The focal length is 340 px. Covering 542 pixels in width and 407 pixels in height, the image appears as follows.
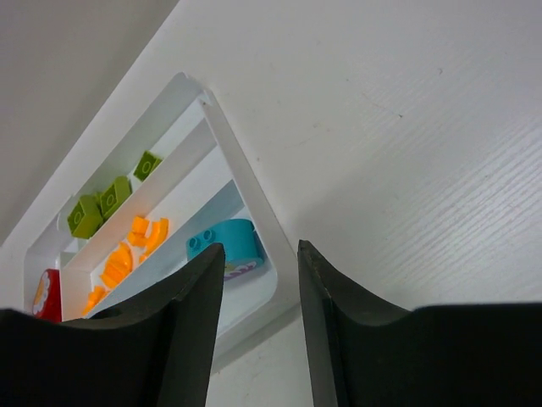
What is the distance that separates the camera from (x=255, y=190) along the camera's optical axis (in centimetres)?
27.1

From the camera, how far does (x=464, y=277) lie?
0.183 m

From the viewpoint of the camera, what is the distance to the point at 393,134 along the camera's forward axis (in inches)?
8.99

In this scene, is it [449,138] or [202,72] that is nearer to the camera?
[449,138]

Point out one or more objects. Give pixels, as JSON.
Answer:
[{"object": "teal lego", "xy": [224, 242]}]

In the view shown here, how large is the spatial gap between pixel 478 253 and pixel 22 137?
664 millimetres

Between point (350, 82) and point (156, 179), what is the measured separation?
209 mm

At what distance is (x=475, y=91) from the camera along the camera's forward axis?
0.204 meters

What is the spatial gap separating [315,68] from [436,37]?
0.096m

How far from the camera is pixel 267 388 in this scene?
0.773ft

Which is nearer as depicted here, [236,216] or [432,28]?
[432,28]

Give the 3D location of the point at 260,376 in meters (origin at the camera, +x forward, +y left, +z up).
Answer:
(0.241, 0.009, -0.124)

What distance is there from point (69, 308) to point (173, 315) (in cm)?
36.6

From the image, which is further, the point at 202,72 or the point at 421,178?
the point at 202,72

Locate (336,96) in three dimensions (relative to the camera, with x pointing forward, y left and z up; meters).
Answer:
(0.265, -0.051, 0.087)

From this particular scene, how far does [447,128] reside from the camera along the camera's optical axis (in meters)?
0.208

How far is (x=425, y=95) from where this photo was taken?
0.729 feet

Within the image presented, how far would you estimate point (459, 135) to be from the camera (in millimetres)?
203
